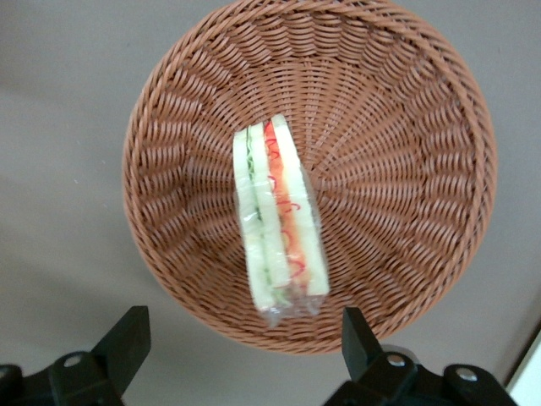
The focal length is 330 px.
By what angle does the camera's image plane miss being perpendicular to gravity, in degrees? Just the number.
13
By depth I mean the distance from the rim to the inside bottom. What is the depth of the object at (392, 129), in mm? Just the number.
46
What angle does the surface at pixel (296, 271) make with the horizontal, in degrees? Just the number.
33
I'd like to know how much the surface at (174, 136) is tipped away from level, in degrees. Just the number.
63
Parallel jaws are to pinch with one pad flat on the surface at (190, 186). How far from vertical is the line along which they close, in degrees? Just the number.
7
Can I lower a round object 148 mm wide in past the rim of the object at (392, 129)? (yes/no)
yes
